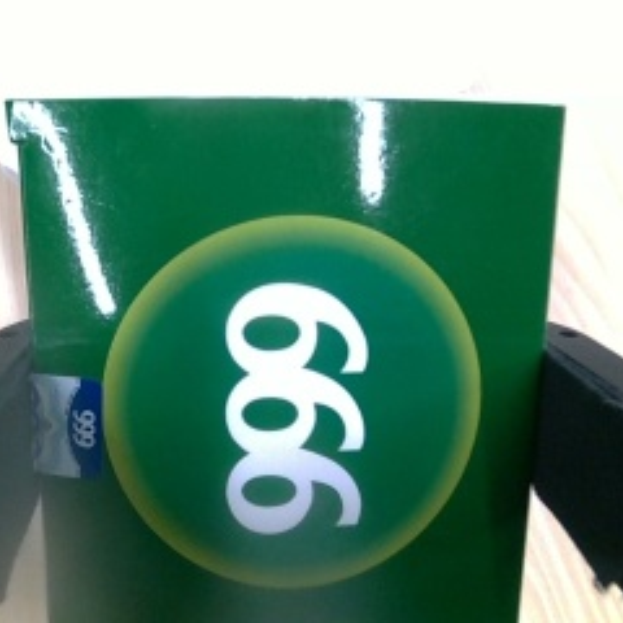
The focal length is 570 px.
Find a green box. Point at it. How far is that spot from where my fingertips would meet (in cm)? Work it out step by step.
Where the fingertips would meet: at (274, 354), depth ~ 11.2 cm
Green box: at (289, 247), depth ~ 7.8 cm
Ahead = object depth - fingertip depth = 7.8 - 11.2 = -3.4 cm
Right of the fingertips ~ -0.1 cm
Down from the fingertips ~ -1.7 cm
Distance = sqrt(ahead**2 + right**2 + down**2) = sqrt((-3.4)**2 + (-0.1)**2 + (-1.7)**2) = 3.8 cm
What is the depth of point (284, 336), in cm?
7.9
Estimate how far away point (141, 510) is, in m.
0.083
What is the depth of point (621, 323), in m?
0.311
